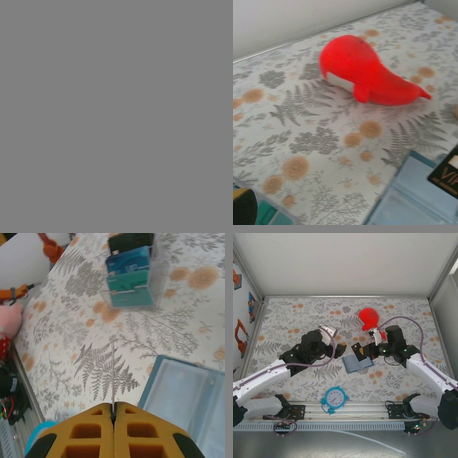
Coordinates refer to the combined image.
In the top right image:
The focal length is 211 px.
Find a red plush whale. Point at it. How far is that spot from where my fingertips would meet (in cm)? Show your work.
Where the fingertips would meet: at (356, 198), depth: about 9.3 cm
Red plush whale: at (360, 71), depth: about 38.1 cm
Forward = object depth - fingertip depth = 38.1 - 9.3 = 28.8 cm
Right of the fingertips: about 1.2 cm
Down from the fingertips: about -12.2 cm
Straight-line distance = sqrt(forward^2 + right^2 + down^2) = sqrt(28.8^2 + 1.2^2 + (-12.2)^2) = 31.3 cm
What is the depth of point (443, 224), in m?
0.290
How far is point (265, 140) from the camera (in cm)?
37.0
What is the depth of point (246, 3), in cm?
48.4
